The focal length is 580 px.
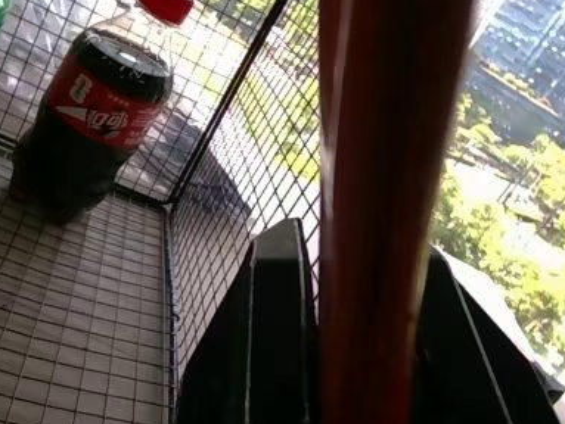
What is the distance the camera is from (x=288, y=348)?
0.068 metres

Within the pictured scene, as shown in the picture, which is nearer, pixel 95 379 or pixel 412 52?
pixel 412 52

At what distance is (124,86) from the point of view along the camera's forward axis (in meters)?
0.304

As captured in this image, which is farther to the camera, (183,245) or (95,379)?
(183,245)

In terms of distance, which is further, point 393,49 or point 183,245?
point 183,245

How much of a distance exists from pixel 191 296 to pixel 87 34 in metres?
0.160

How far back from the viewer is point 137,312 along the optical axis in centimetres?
31.8

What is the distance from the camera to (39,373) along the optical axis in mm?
252

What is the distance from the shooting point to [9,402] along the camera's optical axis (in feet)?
0.763

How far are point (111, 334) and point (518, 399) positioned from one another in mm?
259

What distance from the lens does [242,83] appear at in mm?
401

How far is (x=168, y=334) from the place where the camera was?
31.7cm

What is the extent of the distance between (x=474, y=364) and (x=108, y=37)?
28.3cm

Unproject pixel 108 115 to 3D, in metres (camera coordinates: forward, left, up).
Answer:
(0.308, 0.093, 0.052)

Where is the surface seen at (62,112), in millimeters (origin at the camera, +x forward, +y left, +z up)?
(307, 118, 53)

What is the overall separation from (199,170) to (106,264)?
105 mm

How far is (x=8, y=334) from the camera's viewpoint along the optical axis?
260 millimetres

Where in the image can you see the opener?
(393, 125)
